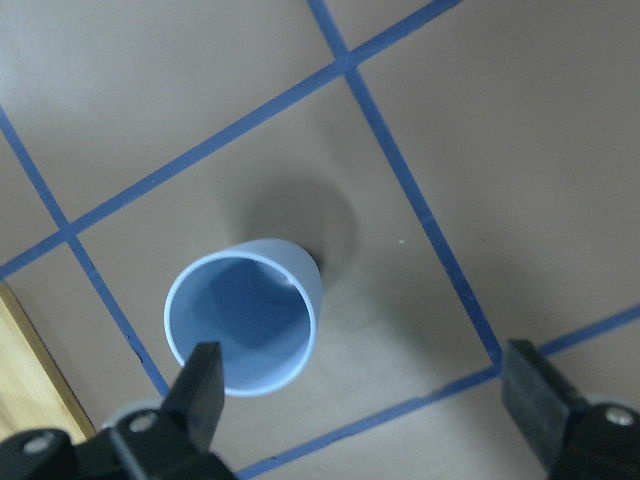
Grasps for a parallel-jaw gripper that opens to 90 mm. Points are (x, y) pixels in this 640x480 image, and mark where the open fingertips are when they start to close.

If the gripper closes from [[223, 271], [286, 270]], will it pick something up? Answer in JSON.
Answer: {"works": false, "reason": "too_narrow"}

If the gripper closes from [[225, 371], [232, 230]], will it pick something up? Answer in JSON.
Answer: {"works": true}

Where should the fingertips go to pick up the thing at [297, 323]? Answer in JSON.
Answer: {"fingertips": [[188, 255], [313, 360]]}

